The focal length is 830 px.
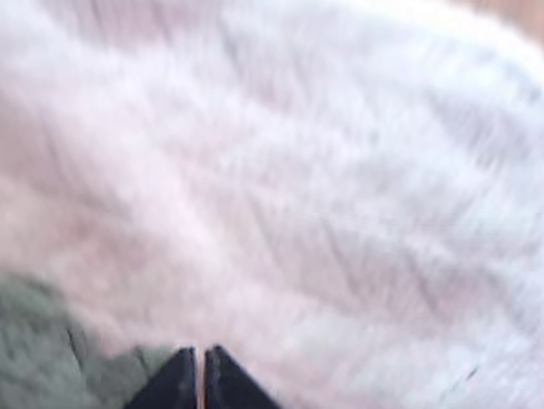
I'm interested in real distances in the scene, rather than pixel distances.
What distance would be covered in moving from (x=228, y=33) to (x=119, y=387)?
0.091 m

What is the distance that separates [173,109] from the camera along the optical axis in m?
0.195

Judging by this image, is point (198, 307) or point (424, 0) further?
point (424, 0)

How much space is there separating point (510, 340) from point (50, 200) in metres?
0.105

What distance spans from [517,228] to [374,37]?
0.058 metres

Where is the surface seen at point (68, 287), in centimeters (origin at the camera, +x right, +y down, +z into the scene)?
(-4.3, 1.8, 17.3)

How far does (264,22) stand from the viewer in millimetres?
210

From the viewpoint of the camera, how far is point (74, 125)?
0.617 ft

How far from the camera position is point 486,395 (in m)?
0.183

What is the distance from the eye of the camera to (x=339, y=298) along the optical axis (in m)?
0.185

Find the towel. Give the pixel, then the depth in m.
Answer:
(215, 147), 0.193 m

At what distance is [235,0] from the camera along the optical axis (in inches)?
8.31

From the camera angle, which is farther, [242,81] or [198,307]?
[242,81]

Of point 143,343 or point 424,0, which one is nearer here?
point 143,343

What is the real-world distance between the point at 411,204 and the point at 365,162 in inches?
0.56

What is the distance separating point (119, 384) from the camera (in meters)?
0.167

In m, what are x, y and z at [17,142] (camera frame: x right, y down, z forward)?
(-0.058, -0.014, 0.184)

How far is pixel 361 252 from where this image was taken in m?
0.190
